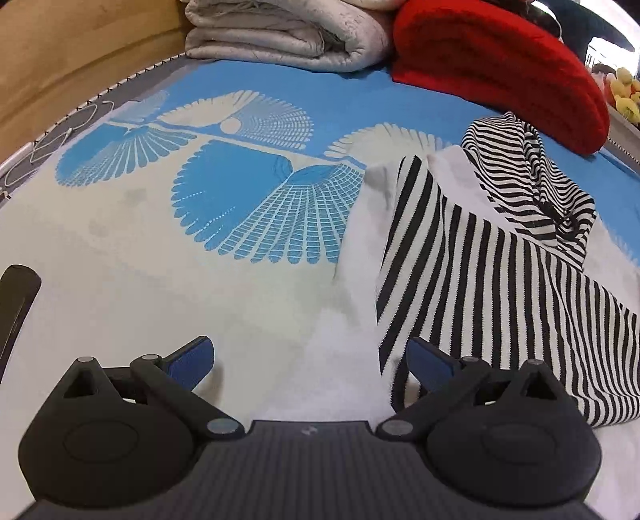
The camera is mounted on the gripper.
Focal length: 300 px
Note to self: check how much farther the striped hoodie located at (492, 280) is from the camera than the point at (484, 377). Give it in centimeters.
~14 cm.
Note to self: check how much farther the point at (120, 274) is from the camera than the point at (439, 411). Give it in centimeters.
~17 cm.
Note to self: check how much farther the folded pale quilt located at (288, 36) is from the camera than the point at (452, 176). Give it in centimeters.
~24 cm.
Note to self: check how much farther the point at (400, 77) is from the camera than the point at (455, 160). Give it in centimeters.
~25 cm.
Give me the depth of the point at (332, 227). Give it in centimeters.
~27 cm.
Measure the folded pale quilt located at (288, 36) to the striped hoodie located at (492, 280), straight line. Give it in centimeters.
~69 cm.
